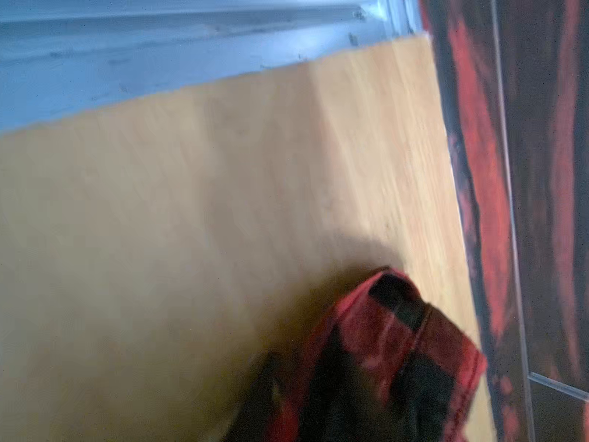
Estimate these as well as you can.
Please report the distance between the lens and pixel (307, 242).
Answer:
11.3 centimeters.
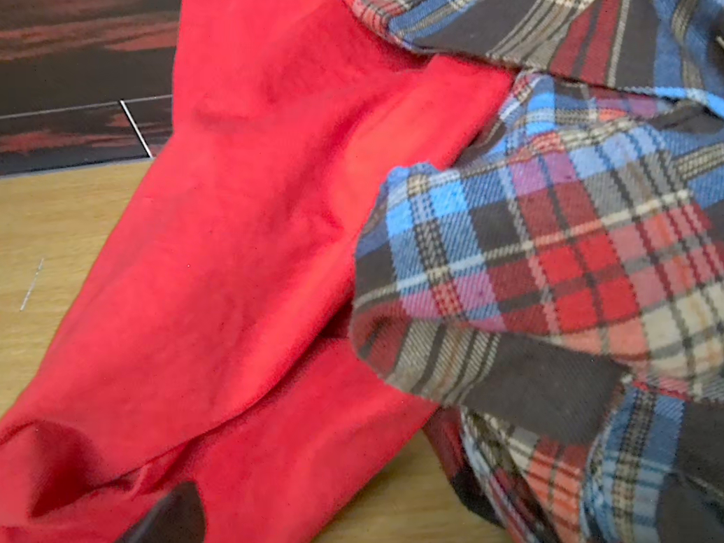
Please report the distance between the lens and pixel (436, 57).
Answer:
16.9 centimeters.
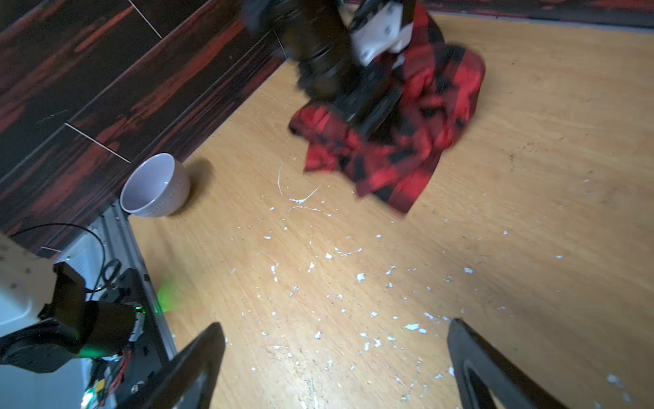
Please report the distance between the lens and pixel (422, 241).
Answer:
26.8 centimeters.
